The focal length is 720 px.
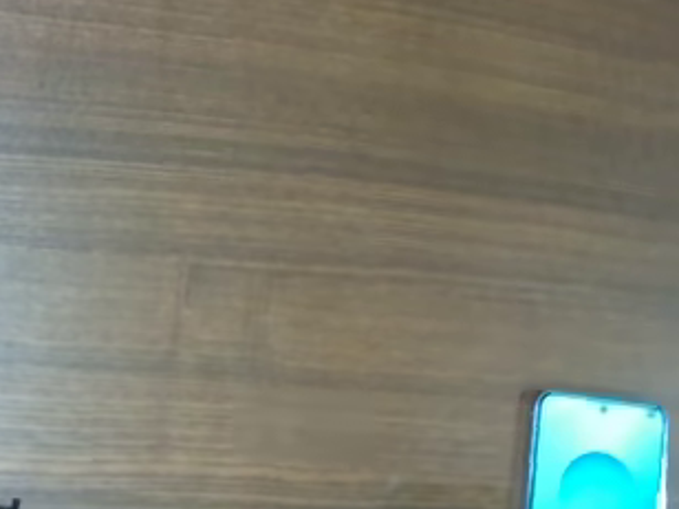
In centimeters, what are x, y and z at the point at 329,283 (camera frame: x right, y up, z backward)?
(-0.4, -1.4, -34.1)

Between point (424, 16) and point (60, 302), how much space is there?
0.23m

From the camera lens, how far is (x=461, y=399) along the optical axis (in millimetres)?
339

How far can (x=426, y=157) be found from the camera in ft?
1.20

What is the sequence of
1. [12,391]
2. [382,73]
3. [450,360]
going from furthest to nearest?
[382,73] > [450,360] > [12,391]

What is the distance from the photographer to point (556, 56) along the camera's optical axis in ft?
1.28

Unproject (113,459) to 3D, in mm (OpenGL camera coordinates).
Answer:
(-97, -89, -308)

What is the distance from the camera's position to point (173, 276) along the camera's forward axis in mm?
330

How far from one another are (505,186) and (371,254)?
3.21 inches

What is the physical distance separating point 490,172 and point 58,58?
0.21 meters

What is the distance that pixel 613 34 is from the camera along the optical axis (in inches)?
15.77

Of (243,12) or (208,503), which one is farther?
(243,12)

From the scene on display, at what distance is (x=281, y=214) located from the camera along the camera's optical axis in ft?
1.13

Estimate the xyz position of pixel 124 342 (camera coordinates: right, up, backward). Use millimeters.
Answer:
(-95, -39, -320)

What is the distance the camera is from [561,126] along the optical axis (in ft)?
1.25

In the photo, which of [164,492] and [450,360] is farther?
[450,360]

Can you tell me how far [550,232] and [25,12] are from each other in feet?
0.90

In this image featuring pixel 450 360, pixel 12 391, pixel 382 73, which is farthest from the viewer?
pixel 382 73

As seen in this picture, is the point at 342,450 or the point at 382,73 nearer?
the point at 342,450

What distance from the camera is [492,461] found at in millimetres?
335

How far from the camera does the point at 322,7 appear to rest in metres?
0.37

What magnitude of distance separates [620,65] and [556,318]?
0.497ft
